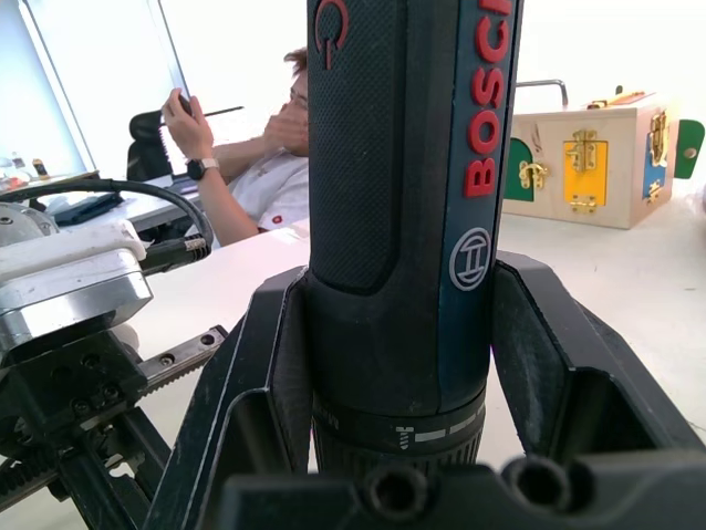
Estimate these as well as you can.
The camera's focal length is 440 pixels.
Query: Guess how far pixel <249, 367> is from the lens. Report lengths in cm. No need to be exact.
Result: 6 centimetres
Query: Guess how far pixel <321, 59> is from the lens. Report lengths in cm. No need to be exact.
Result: 7 centimetres
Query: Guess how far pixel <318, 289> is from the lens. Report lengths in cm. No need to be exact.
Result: 8 centimetres
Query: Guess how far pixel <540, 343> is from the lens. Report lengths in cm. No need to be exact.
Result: 6 centimetres
